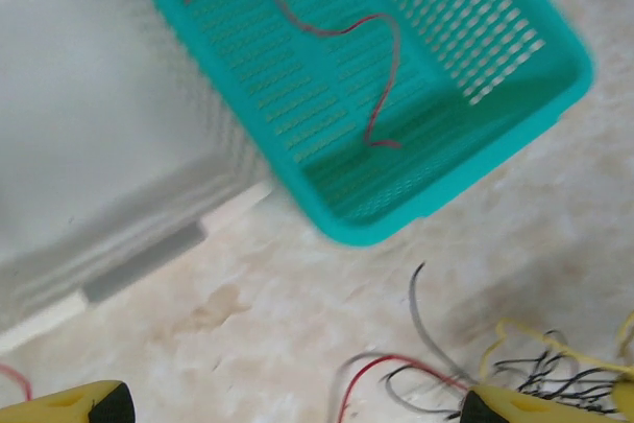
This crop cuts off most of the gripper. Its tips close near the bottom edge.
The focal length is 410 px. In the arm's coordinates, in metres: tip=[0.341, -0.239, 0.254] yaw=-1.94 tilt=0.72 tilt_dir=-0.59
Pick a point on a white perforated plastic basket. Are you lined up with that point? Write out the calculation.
White perforated plastic basket: at (81, 157)
Spot straight below the gripper: (236, 371)
Offset right in the image: about -0.132 m
Offset up in the image: about 0.166 m
Image right, in the arm's axes = (cos(yaw), sin(yaw)) = (cos(-1.94), sin(-1.94)) = (-0.361, -0.933)
Image up, in the arm's axes = (-sin(yaw), cos(yaw)) = (0.933, -0.361)
Move = offset right * image right + offset up * image up = -0.132 * (-0.361, -0.933) + 0.166 * (0.933, -0.361) = (0.203, 0.063) m
New position = tip + move = (0.341, -0.239) + (0.203, 0.063) = (0.544, -0.176) m
Distance to move = sqrt(0.203^2 + 0.063^2) = 0.213 m
Lined up (within 0.02 m)? 0.213 >= 0.02, so no
